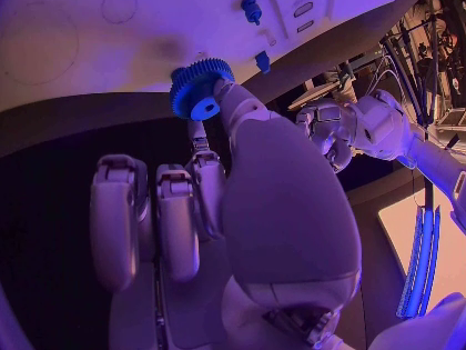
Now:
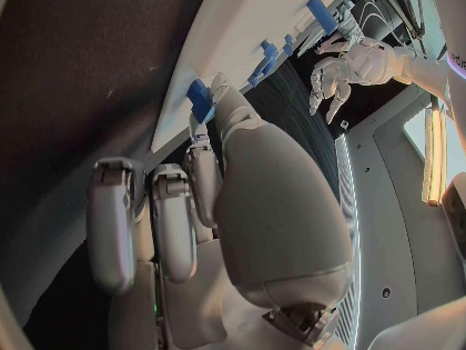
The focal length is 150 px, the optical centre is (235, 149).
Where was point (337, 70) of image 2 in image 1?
[338, 121]
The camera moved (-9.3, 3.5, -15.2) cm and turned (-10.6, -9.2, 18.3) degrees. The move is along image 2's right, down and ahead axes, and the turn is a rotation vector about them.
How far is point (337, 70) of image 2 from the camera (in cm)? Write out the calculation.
Match in image 1: (338, 121)
Lens distortion: too large to triangulate
Depth ≈ 33.3 cm
